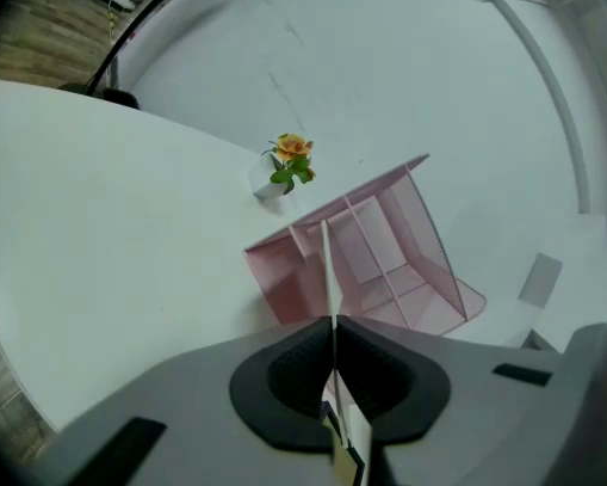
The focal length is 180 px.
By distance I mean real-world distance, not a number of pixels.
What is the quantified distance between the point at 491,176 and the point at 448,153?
19.6 cm

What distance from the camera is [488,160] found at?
0.381 metres

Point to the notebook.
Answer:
[330,278]

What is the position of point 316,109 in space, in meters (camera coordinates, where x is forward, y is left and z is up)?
(0.476, -0.028, 0.413)

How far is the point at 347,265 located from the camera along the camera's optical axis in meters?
0.511

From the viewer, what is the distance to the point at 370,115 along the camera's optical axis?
1.463 ft

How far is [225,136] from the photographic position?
22.01 inches

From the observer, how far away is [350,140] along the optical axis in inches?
18.90

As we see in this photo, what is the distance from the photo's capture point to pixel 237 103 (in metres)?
0.519

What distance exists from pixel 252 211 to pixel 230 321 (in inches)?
7.71

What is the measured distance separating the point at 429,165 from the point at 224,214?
0.570 meters

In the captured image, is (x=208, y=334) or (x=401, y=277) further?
(x=401, y=277)

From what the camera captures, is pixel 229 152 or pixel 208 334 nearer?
pixel 208 334

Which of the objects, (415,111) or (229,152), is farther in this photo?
(415,111)

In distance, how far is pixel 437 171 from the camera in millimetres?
441

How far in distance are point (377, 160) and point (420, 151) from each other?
0.144 meters

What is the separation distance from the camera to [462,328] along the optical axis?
0.558 m

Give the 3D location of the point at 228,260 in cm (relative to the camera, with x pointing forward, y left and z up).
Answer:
(22.5, 9.5, -2.3)
